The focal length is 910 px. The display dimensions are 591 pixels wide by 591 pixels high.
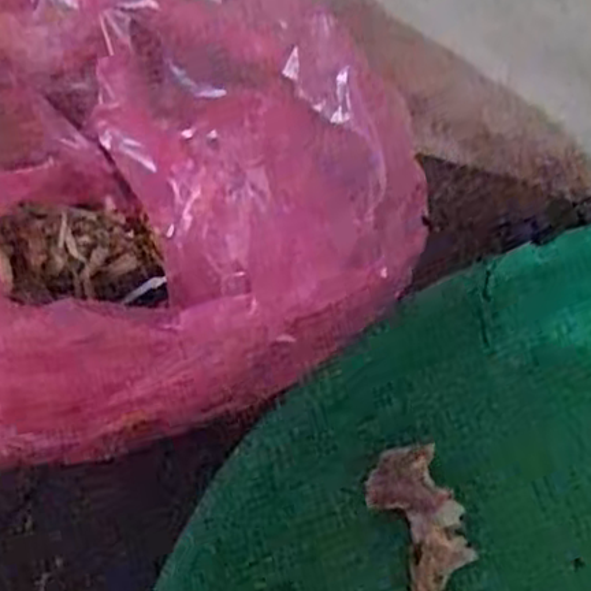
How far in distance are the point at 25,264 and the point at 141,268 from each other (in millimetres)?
66

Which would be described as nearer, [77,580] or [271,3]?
[77,580]

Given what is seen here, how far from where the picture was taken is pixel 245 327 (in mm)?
397

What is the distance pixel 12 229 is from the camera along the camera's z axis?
1.574 ft

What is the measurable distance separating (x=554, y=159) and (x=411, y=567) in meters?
0.29

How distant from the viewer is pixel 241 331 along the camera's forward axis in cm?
39.7

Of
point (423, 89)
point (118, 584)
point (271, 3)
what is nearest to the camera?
point (118, 584)

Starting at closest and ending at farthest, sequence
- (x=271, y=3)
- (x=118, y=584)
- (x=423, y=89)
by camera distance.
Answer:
(x=118, y=584) < (x=271, y=3) < (x=423, y=89)

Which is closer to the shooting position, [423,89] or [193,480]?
[193,480]

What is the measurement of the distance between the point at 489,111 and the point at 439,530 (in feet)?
0.94

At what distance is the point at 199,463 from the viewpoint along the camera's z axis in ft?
1.43

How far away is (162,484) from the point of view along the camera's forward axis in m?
0.43

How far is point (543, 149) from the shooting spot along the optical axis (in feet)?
1.90

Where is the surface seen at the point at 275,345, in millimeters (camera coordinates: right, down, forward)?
(-9, 23, 410)

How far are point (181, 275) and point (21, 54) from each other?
0.21 meters

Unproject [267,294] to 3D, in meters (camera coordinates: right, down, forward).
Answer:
(-0.013, 0.000, 0.406)

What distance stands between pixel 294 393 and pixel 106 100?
18.2cm

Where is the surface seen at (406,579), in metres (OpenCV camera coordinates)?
(0.049, 0.126, 0.395)

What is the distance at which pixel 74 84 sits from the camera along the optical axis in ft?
1.79

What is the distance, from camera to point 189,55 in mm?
486

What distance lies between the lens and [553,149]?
0.58 meters

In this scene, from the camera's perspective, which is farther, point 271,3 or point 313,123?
point 271,3

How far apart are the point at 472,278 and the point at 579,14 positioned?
0.566ft
